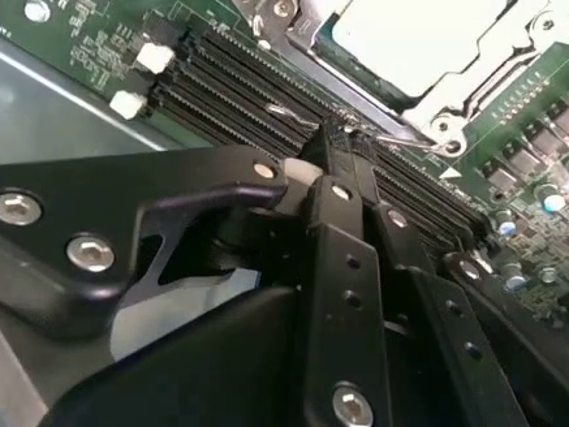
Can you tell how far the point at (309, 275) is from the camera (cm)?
Approx. 8.7 cm.
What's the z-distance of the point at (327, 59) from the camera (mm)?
Approx. 170 mm.
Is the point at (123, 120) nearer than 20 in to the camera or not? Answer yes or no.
Yes.
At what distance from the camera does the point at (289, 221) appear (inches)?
Approx. 4.4 in.
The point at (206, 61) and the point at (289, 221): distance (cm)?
Approx. 8.5 cm.
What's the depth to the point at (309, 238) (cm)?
Approx. 9.9 cm.
